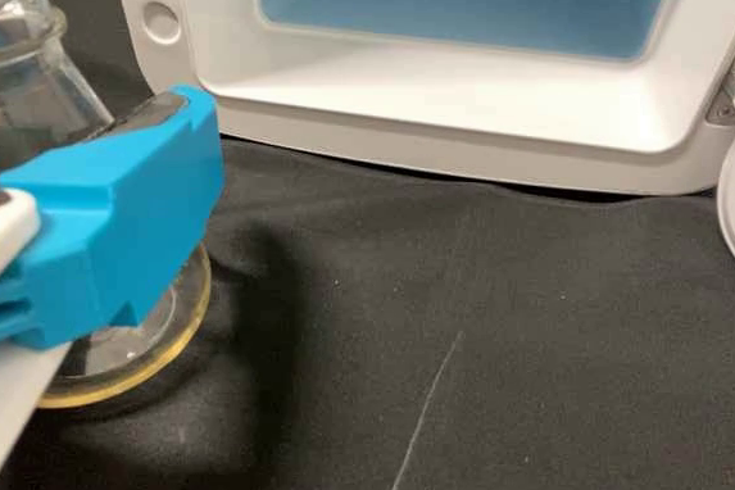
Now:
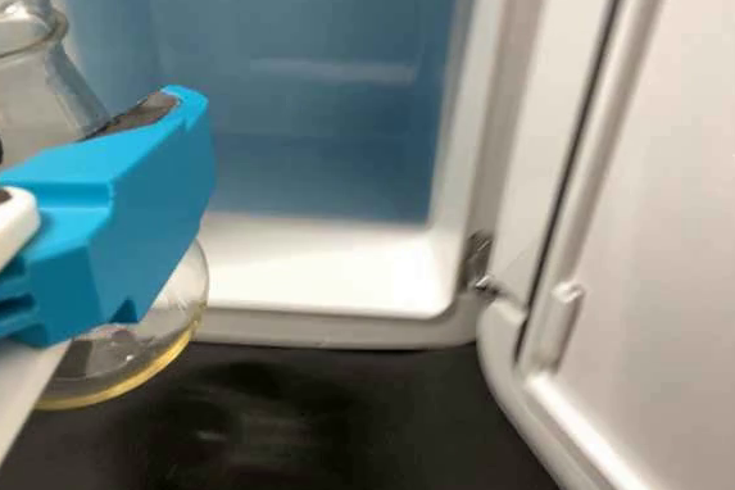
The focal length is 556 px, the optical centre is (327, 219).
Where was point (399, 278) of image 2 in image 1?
[608, 111]
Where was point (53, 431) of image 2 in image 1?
[209, 224]
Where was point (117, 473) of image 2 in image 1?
[278, 270]
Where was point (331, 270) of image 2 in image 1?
[519, 96]
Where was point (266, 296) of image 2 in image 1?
[443, 114]
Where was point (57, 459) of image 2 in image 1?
[214, 249]
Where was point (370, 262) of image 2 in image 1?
[567, 92]
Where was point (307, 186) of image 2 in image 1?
[481, 14]
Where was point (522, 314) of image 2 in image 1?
out of view
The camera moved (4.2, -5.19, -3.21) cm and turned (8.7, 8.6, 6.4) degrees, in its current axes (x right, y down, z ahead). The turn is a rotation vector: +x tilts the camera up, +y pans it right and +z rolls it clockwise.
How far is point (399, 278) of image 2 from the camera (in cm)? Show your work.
In image 1: (608, 111)
Lens distortion: small
Corrected for the turn = (608, 111) rotated by (-8.7, -8.6, -6.4) degrees = (498, 177)
Parallax in y = 177 − 278 = -101 px
Pixels from centre = 177 − 219 = -42 px
Depth = (focal length × move down − pixels from centre × move ahead) ÷ parallax = (556 × (-5.19) − (-42) × (-3.21)) ÷ (-101) = (-2885.64 − 134.82) ÷ (-101) = -3020.46 ÷ (-101) = 29.9 cm
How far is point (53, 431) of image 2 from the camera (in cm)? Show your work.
In image 1: (209, 224)
Lens distortion: small
Corrected for the turn = (209, 224) rotated by (-8.7, -8.6, -6.4) degrees = (122, 330)
Parallax in y = 330 − 431 = -101 px
Pixels from centre = 330 − 219 = 111 px
Depth = (focal length × move down − pixels from centre × move ahead) ÷ parallax = (556 × (-5.19) − 111 × (-3.21)) ÷ (-101) = (-2885.64 − (-356.31)) ÷ (-101) = -2529.33 ÷ (-101) = 25.0 cm
